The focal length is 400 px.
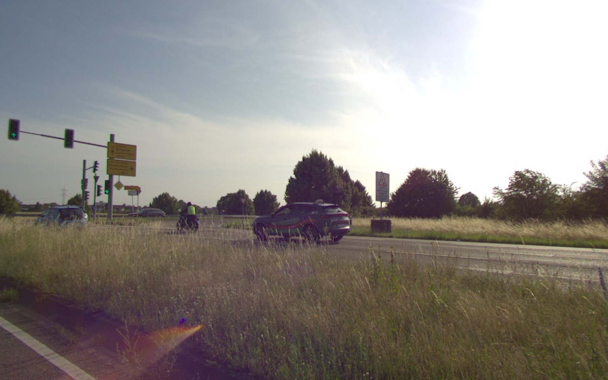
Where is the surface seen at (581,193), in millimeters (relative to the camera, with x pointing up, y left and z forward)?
(-311, -23343, 33636)

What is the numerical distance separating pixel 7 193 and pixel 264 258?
260 feet

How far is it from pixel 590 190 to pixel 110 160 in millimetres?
42780

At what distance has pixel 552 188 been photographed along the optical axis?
3386 centimetres

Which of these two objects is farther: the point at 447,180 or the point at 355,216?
the point at 447,180

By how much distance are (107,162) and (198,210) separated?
16.3 metres

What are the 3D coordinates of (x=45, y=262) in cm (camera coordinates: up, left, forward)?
(-148, 543, 856)

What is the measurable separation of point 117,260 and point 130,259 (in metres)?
0.58

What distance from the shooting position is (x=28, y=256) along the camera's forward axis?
956cm

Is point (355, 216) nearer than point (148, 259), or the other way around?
point (148, 259)

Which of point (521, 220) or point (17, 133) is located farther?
point (521, 220)

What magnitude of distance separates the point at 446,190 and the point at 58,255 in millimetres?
58321

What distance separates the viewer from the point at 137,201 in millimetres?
36010

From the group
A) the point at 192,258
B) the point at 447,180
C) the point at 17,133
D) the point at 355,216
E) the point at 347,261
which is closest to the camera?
the point at 347,261

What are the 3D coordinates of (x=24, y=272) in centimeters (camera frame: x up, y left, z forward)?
(-155, 541, 788)

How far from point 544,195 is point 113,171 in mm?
36234

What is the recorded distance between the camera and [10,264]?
8370 millimetres

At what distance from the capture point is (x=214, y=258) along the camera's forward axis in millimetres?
8361

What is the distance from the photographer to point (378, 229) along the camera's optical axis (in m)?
21.9

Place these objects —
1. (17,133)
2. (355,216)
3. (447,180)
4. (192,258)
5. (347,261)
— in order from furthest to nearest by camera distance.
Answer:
(447,180), (17,133), (355,216), (192,258), (347,261)

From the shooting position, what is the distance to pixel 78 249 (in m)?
10.4

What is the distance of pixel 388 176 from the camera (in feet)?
76.2

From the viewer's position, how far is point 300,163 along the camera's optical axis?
4204cm
